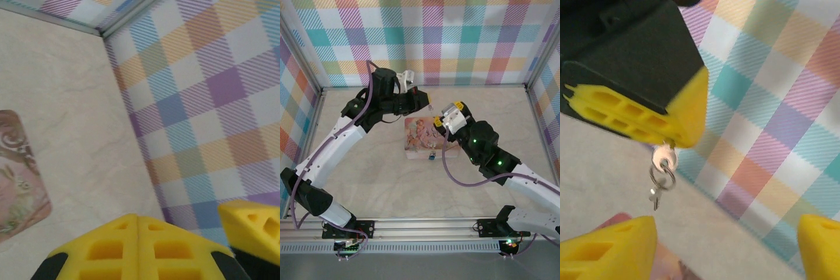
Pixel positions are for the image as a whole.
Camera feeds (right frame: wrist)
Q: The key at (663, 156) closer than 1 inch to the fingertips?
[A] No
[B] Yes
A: A
